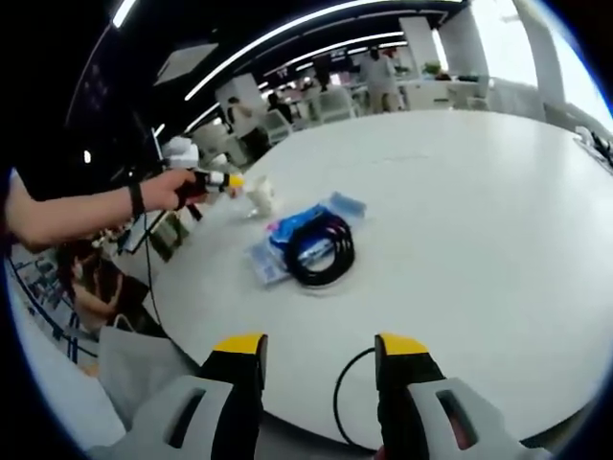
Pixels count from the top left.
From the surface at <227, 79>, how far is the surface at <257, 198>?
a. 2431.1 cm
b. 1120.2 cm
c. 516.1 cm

c

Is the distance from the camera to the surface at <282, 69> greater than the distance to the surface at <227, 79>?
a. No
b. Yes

a

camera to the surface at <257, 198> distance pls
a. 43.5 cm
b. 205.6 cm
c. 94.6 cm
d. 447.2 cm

a

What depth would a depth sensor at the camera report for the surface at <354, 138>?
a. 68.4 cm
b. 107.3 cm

a

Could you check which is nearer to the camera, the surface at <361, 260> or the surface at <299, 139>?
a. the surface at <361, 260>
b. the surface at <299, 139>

a

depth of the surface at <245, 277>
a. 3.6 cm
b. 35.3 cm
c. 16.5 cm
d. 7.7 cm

b

